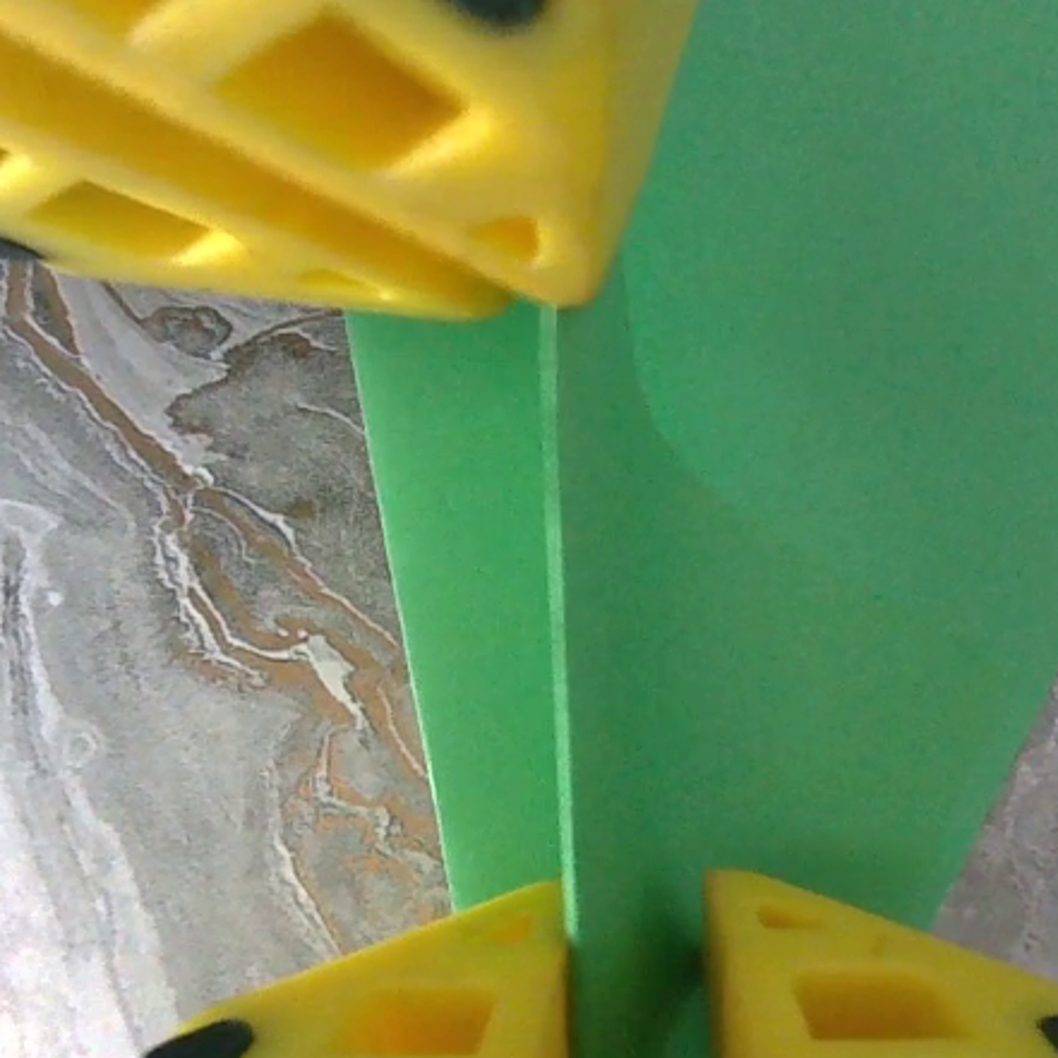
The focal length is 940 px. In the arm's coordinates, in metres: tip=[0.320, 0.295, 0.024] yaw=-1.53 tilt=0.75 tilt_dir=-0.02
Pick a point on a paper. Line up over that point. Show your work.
Paper: pixel (876, 423)
Where the gripper would land: (647, 922)
Error right in the picture ~ 0.027 m
Error up in the picture ~ 0.054 m
Picture right, in the arm's axes = (cos(yaw), sin(yaw)) = (cos(-1.53), sin(-1.53)) = (0.041, -0.999)
Picture up, in the arm's axes = (-sin(yaw), cos(yaw)) = (0.999, 0.041)
Move = error right * picture right + error up * picture up = 0.027 * (0.041, -0.999) + 0.054 * (0.999, 0.041) = (0.055, -0.025) m
New position = tip + move = (0.320, 0.295) + (0.055, -0.025) = (0.375, 0.270) m
Distance to move = sqrt(0.055**2 + (-0.025)**2) = 0.060 m
Lined up before the move (within 0.02 m)? 0.060 >= 0.02, so no
